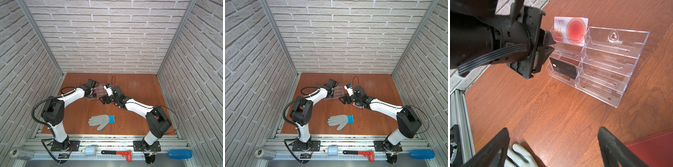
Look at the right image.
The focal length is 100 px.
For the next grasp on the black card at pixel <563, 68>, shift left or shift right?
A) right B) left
A
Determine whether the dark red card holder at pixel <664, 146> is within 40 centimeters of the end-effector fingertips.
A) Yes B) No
A
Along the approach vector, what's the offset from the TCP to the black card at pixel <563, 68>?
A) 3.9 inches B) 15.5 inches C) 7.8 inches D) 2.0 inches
C
